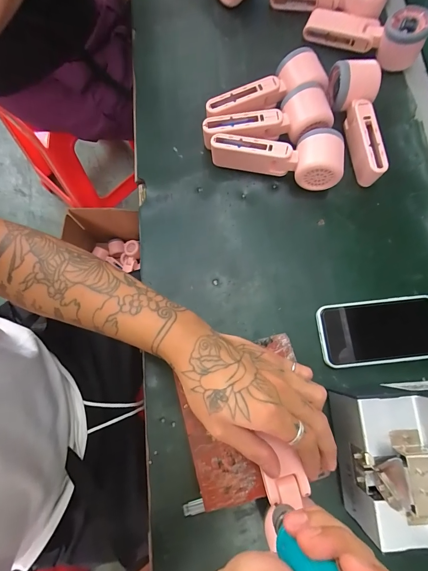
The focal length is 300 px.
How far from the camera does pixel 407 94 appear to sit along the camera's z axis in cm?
43.7

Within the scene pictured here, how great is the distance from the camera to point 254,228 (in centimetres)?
41.0

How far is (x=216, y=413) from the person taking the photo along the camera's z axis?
260mm

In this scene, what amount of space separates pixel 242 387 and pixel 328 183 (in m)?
0.286

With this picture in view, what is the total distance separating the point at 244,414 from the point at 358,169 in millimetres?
350

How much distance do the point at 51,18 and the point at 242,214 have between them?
535mm

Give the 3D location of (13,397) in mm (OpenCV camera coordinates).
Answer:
(-208, 116, 316)

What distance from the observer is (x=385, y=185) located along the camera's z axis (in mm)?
416

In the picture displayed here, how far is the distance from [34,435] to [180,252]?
26.8 centimetres

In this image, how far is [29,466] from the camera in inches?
12.55

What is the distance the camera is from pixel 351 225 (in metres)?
0.416

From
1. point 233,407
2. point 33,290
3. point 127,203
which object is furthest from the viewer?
point 127,203

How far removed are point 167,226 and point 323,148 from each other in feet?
0.698

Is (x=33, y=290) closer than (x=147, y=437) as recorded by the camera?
Yes

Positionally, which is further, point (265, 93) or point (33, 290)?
point (265, 93)

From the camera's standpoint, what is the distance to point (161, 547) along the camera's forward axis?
322 millimetres

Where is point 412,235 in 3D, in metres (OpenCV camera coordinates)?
(0.263, -0.067, 0.404)

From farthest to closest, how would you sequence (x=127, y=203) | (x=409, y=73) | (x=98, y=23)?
(x=127, y=203) → (x=98, y=23) → (x=409, y=73)

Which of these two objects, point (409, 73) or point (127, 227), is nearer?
point (409, 73)

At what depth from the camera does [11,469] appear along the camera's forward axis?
294mm

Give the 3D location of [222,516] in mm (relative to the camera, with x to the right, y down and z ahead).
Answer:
(9, 245, 323)

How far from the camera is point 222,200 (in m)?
0.417

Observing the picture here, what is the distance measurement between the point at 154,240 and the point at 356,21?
1.443ft
